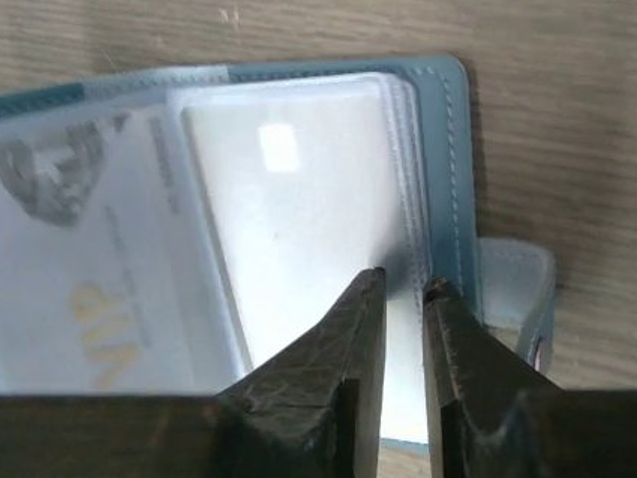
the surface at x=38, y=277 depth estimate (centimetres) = 14.3
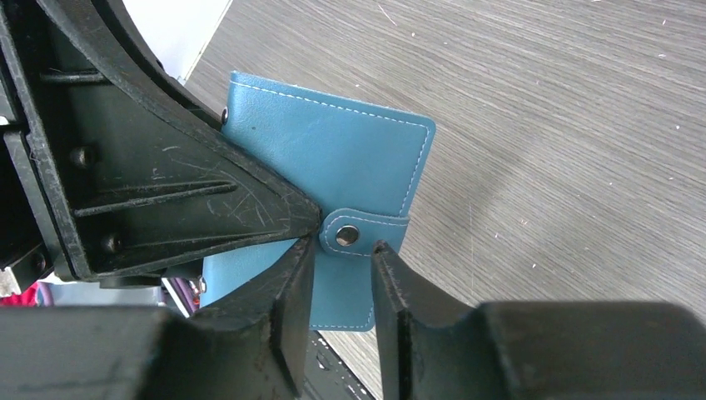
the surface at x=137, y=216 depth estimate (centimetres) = 12.3
